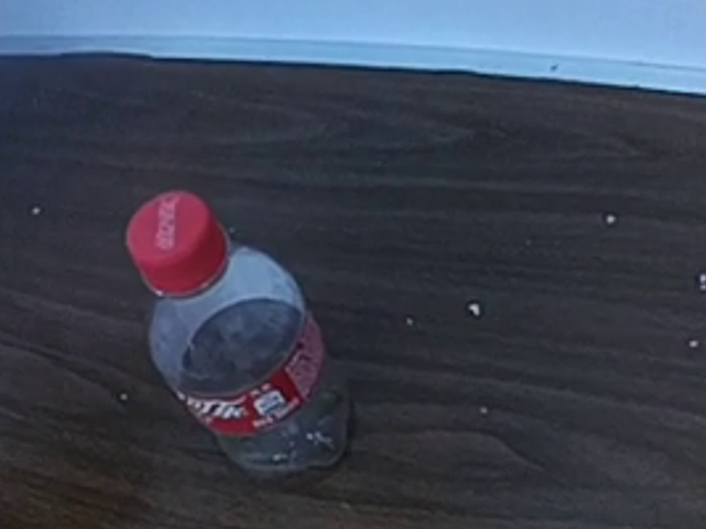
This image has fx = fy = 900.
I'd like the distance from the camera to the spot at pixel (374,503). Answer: approx. 38.6 centimeters
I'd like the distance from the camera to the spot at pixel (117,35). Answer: approx. 62.2 centimeters
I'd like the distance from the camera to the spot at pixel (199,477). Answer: approx. 41.1 centimeters
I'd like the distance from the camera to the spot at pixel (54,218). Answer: approx. 52.8 centimeters
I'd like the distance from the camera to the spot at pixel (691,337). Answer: approx. 39.9 centimeters
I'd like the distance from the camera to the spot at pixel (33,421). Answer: approx. 44.8 centimeters
